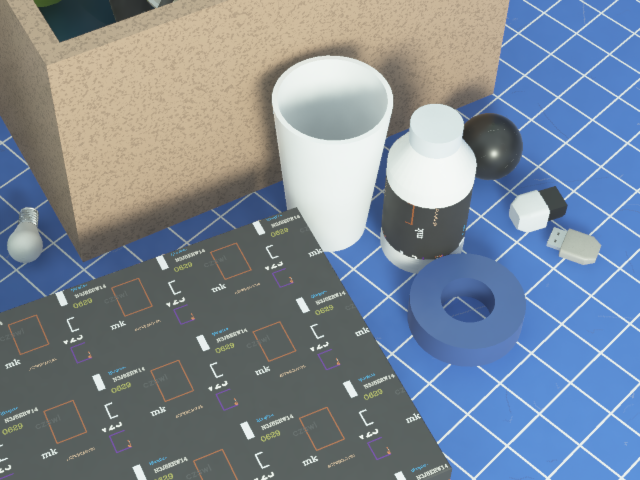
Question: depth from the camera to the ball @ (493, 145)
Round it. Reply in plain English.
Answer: 88cm, roughly.

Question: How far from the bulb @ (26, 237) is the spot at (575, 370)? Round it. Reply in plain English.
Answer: Roughly 33cm.

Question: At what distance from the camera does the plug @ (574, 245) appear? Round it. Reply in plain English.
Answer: I'd estimate 87cm.

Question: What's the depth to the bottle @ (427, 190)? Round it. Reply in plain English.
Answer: Roughly 80cm from the viewpoint.

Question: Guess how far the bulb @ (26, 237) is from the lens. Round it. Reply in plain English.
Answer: Roughly 85cm from the viewpoint.

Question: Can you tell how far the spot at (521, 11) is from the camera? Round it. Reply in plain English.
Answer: Somewhere near 100cm.

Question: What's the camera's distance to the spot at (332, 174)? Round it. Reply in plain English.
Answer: Its depth is about 80cm.

